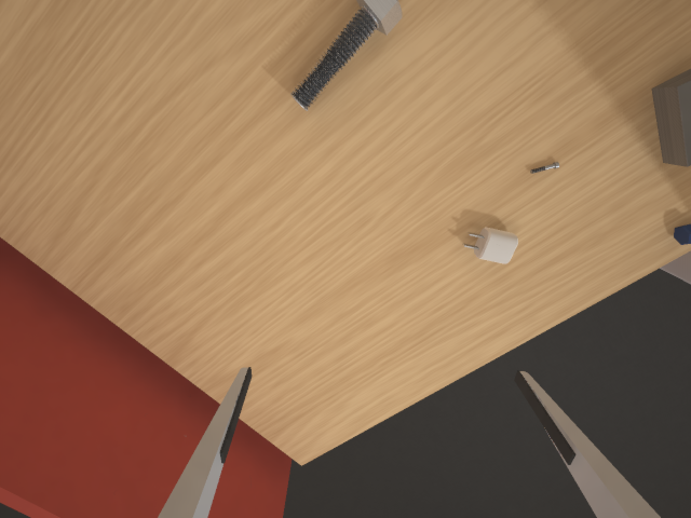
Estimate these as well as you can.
### What is the lateral distance, with direction, from the gripper tips to the bolt located at column 348, row 45 (cm)? Number only. Positive means right.
-0.8

### What is the lateral distance, with direction, from the gripper tips to the bolt located at column 545, row 167 (cm)? Number only. Positive means right.
+17.8

### What is the lateral distance, with direction, from the gripper tips to the plug (cm)? Number only. Use signs: + is right.
+13.7

### What is the lateral distance, with direction, from the gripper tips to point column 181, row 289 (cm)? Number only. Positive means right.
-19.4

### What is the lateral distance, with direction, from the gripper tips to point column 346, row 38 (cm)? Number only. Positive means right.
-1.0

### What is the lateral distance, with direction, from the gripper tips to point column 350, row 131 (cm)? Number only. Count right as positive.
-0.5

### Ignoring left-right and up-down, how far ahead of the fingers along the approach axis is the bolt located at column 545, row 167 (cm)? Number only.
22.5

### how far in front of the tool tip is point column 181, row 289, along the approach
Report lengths in cm. Number only.
23.7

